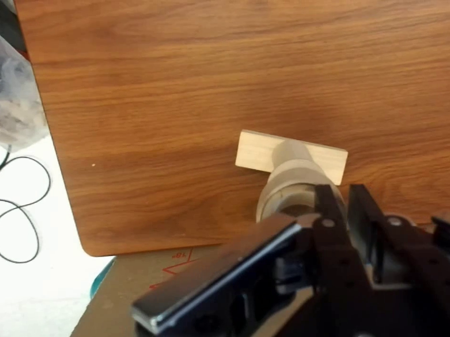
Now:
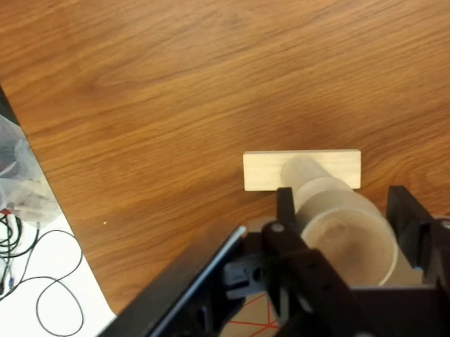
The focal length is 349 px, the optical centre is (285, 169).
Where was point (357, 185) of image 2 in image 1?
[338, 182]
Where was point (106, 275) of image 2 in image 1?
[84, 214]
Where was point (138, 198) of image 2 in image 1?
[130, 148]
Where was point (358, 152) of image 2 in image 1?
[345, 152]
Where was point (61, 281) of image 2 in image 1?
[22, 208]
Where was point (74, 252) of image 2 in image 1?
[41, 183]
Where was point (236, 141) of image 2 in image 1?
[236, 116]
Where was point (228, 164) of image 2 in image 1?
[223, 137]
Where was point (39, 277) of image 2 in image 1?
[1, 200]
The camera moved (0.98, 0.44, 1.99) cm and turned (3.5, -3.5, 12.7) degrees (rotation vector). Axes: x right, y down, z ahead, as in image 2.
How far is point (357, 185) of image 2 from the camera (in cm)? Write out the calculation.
Same point in image 1: (338, 182)
Lens distortion: small
Without the rotation = (338, 182) rotated by (-3.5, 3.5, -12.7) degrees = (364, 189)
Parallax in x = 364 − 357 = 7 px, too small to triangulate
Estimated depth ≈ 26.5 cm
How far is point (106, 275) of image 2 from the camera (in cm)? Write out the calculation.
Same point in image 1: (84, 214)
Lens distortion: small
Without the rotation = (84, 214) rotated by (-3.5, 3.5, -12.7) degrees = (126, 274)
Parallax in x = 126 − 106 = 20 px
Pixels from centre = 126 − 285 = -159 px
Depth = (focal length × move right − pixels from centre × move ahead) / parallax = (349 × 0.98 − (-159) × 1.99) / 20 = (342.02 − (-316.41)) / 20 = 658.43 / 20 = 32.9 cm
